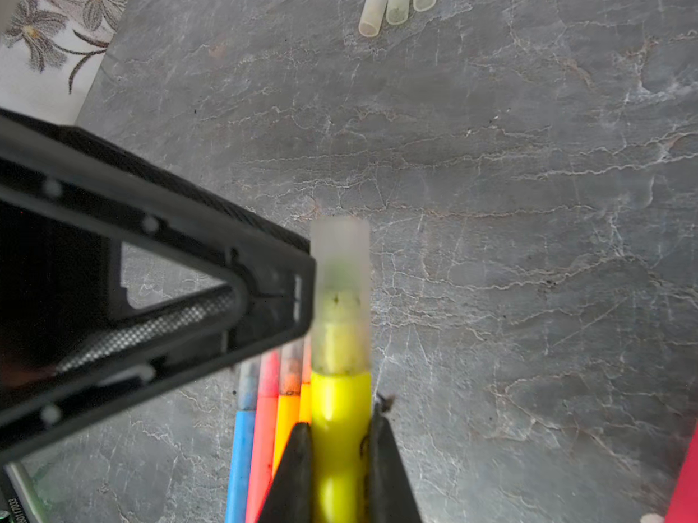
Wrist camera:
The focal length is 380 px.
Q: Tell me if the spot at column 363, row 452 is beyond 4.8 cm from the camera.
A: yes
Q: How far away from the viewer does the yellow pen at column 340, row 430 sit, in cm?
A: 8.8 cm
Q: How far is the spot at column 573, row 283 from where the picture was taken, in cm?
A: 17.7 cm
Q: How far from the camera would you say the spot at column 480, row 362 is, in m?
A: 0.190 m
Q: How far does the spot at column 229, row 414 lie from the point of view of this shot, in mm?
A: 262 mm
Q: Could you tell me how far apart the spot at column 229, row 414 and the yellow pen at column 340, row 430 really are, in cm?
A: 20.0 cm
